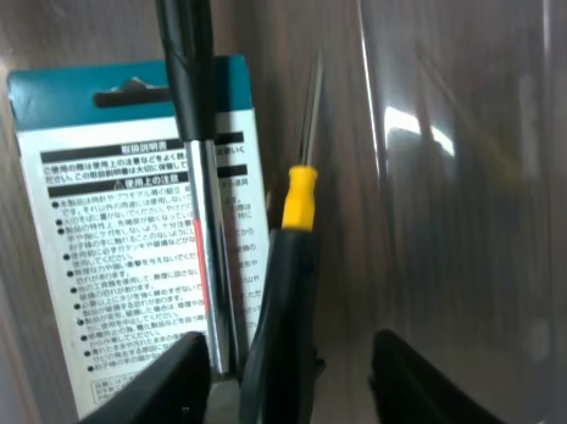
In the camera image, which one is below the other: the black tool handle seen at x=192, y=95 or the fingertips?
The fingertips appear below the black tool handle seen at x=192, y=95 in the camera image.

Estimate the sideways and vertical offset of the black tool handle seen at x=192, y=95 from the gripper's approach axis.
Move the gripper 1.1 inches to the left and 2.2 inches up.

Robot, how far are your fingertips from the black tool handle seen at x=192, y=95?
I estimate 3.2 inches.

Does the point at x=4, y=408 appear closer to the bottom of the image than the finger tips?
Yes.

